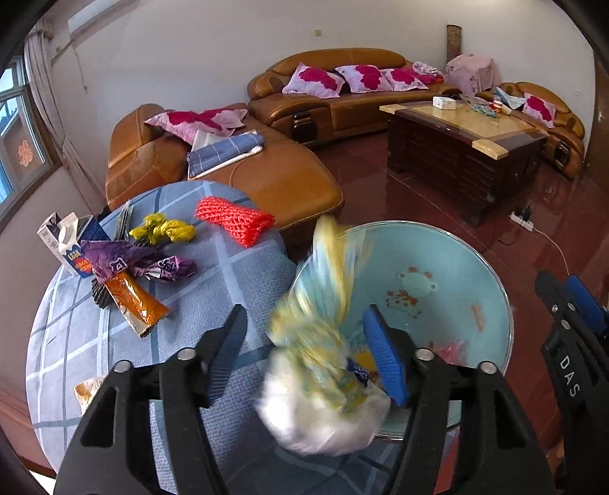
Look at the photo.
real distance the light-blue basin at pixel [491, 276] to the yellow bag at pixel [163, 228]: 382 mm
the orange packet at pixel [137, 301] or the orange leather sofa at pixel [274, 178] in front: the orange packet
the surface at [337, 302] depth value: 118 mm
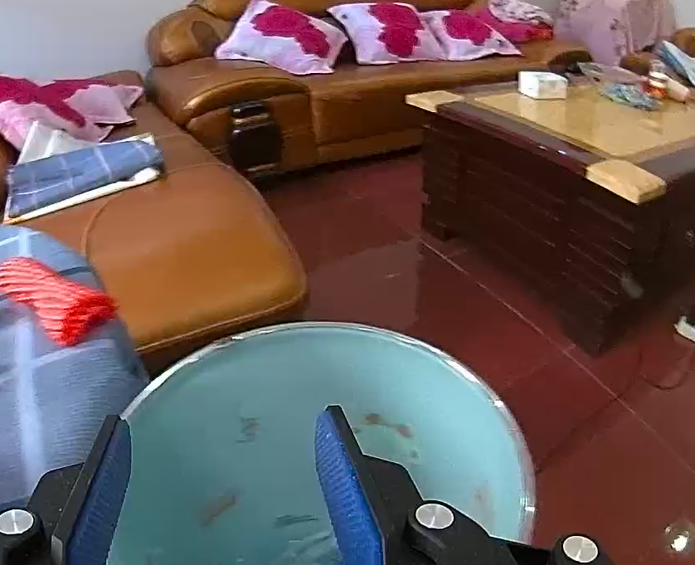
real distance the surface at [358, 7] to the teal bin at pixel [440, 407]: 2439 mm
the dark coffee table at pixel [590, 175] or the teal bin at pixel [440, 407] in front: the teal bin
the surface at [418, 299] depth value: 1392 mm
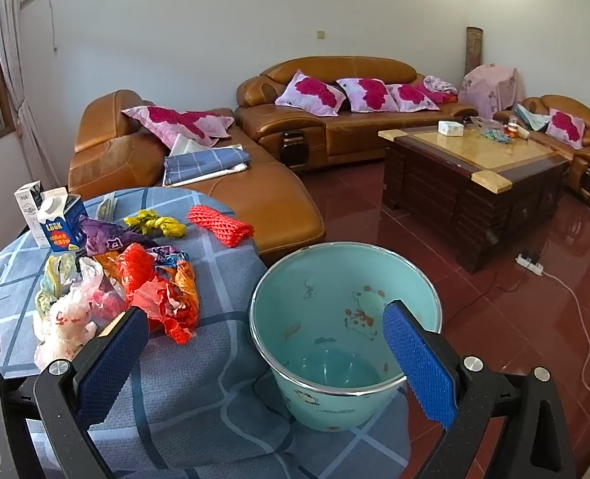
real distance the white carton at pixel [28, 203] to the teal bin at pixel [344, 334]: 629 mm
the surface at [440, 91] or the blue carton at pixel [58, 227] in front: the blue carton at pixel [58, 227]
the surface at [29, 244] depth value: 418 mm
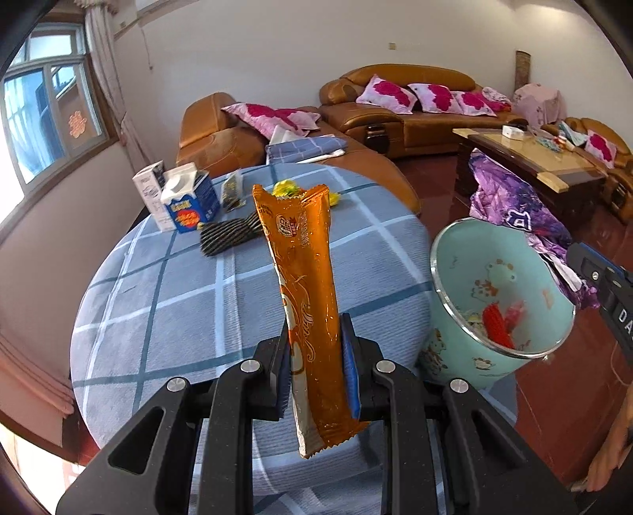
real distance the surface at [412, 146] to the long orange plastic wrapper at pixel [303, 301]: 2044 mm
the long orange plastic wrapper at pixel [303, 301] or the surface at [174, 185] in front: the long orange plastic wrapper at pixel [303, 301]
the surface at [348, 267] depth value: 260 mm
